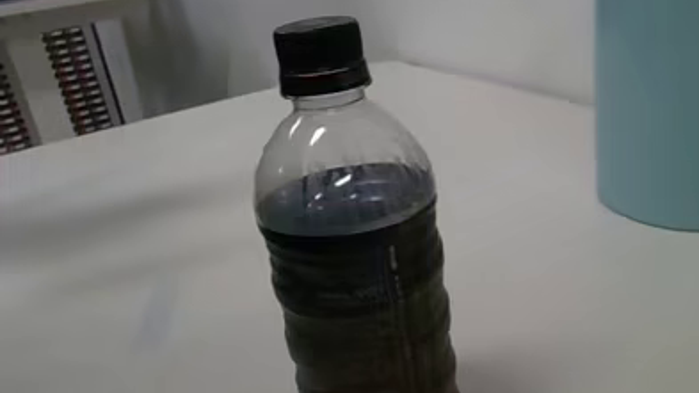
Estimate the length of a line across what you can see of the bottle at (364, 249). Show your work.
Physical span: about 6.3 cm
Edges: (270, 263), (439, 238)
Span in pixels = sqrt((439 - 270)^2 + (263 - 238)^2) = 171 px
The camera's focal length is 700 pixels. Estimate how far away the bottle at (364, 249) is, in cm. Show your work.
Distance from the camera = focal length * physical span / span in pixels = 700 * 6.3 / 171 = 25.8 cm
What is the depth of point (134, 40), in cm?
239.5
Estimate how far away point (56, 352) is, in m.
0.419
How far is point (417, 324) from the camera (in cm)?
26.3
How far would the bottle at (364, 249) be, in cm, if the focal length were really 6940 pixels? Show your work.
Distance from the camera = focal length * physical span / span in pixels = 6940 * 6.3 / 171 = 255.7 cm
